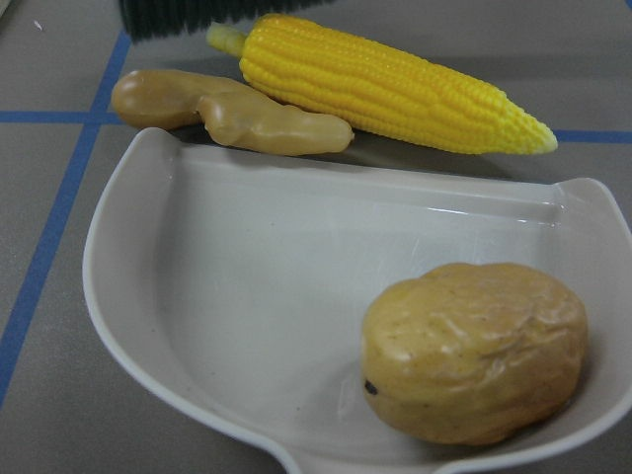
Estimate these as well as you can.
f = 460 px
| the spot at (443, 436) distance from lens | 16.0 centimetres |
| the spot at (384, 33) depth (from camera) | 33.7 centimetres |
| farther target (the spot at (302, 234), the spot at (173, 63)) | The spot at (173, 63) |
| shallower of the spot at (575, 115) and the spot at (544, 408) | The spot at (544, 408) |
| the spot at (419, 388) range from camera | 15.1 centimetres |
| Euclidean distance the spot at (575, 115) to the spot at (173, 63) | 26.7 centimetres |
